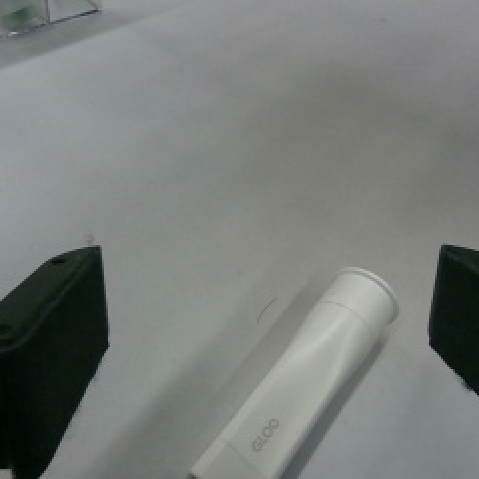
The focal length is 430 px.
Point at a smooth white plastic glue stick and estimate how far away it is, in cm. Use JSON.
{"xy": [252, 452], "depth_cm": 11.6}
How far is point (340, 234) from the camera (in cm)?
20.1
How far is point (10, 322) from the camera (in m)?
0.066
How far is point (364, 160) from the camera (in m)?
0.239
